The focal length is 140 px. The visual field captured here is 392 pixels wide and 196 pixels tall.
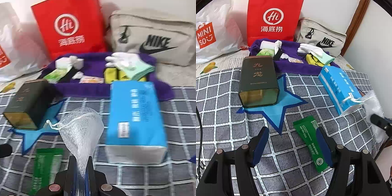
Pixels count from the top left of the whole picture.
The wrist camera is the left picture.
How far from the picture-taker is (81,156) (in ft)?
0.35

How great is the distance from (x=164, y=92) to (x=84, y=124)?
0.846ft

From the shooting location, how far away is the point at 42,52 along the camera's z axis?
1.762 ft

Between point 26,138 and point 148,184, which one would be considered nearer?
point 148,184

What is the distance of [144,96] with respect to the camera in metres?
0.24

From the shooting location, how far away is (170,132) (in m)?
0.24

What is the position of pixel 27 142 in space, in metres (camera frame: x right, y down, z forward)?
(-0.152, 0.093, 0.260)

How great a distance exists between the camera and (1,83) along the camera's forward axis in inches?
21.40

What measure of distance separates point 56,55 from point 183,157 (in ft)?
1.76

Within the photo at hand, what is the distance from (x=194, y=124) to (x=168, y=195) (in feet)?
0.55

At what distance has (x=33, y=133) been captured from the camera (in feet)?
0.92

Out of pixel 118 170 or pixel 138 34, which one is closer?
pixel 118 170

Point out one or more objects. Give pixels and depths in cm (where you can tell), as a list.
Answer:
- checked bed cover [179, 188]: 14.6 cm
- white mesh pouch [83, 127]

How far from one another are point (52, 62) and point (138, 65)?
0.30m

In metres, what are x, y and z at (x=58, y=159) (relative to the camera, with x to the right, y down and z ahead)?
(-0.069, 0.106, 0.220)

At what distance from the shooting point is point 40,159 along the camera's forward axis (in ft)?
0.73

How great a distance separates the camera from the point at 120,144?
17.5 centimetres

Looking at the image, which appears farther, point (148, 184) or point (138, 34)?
point (138, 34)
